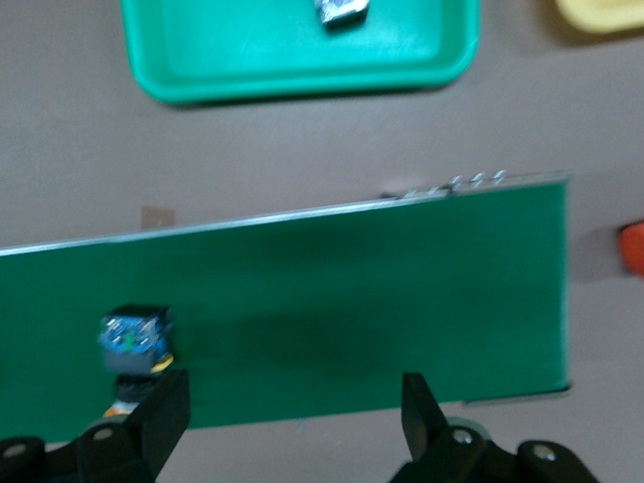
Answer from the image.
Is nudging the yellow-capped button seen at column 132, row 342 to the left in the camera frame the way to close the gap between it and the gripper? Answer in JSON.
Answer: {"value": "no"}
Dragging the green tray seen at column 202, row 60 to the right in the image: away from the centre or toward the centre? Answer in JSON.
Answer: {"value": "toward the centre"}
